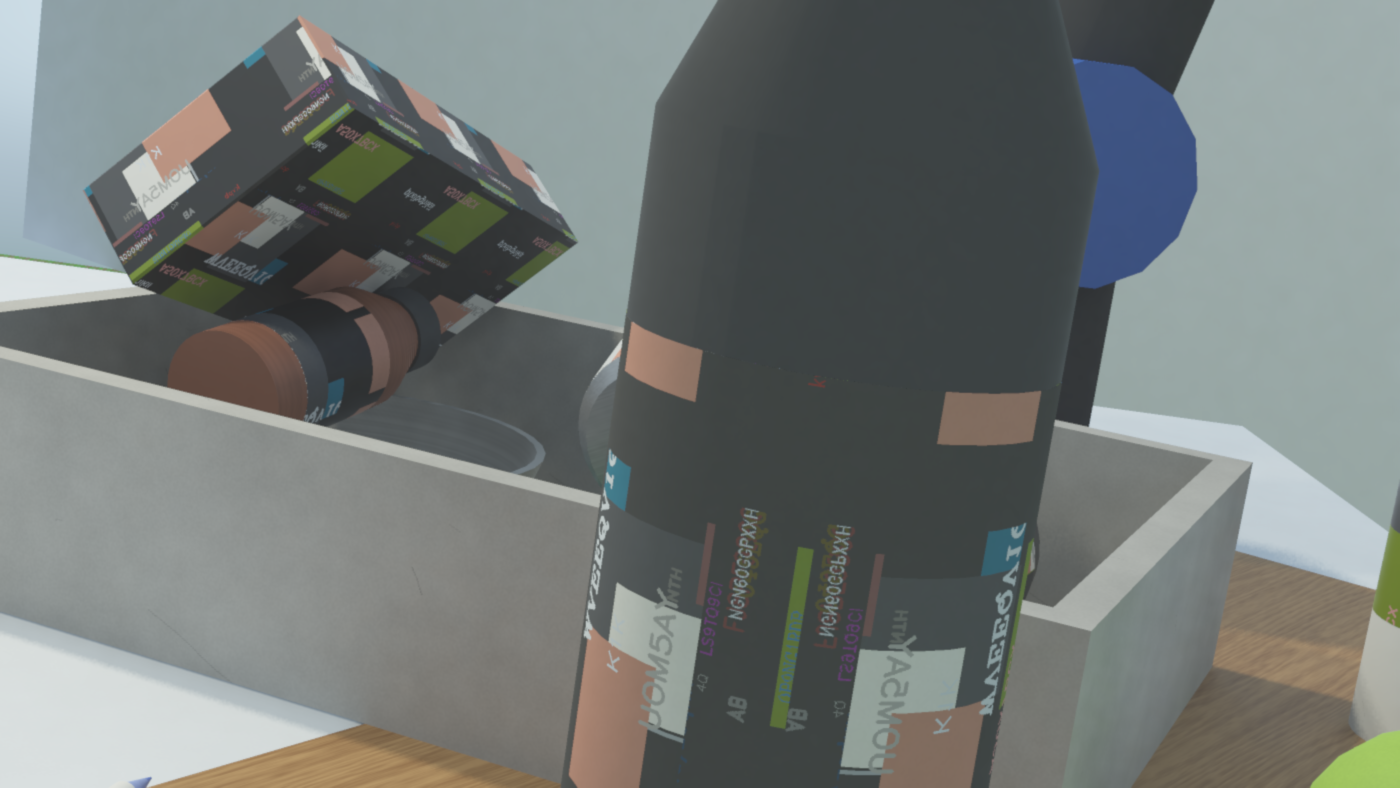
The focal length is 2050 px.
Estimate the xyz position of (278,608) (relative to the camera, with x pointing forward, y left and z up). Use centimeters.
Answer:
(56.3, 11.6, -5.9)

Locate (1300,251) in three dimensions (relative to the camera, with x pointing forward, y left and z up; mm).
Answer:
(3019, -885, 210)

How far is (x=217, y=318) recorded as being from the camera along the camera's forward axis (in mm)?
764

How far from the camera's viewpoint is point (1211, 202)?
3.109m

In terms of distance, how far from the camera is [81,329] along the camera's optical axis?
0.694m

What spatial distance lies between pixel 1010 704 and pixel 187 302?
31.6cm

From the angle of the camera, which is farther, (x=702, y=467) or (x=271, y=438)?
(x=271, y=438)

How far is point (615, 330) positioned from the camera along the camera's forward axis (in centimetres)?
79.0

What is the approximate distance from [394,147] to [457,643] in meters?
0.183

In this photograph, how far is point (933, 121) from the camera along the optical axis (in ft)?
1.027

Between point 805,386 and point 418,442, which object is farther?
point 418,442

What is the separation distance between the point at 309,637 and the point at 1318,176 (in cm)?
266.5

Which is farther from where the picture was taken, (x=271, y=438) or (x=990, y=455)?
(x=271, y=438)

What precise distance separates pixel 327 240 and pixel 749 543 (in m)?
0.382

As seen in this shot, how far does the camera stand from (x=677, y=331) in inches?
13.00

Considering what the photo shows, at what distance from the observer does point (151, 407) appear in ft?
1.875

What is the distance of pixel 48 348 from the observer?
2.231 ft

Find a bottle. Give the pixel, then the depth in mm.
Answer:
[312,354], 646 mm
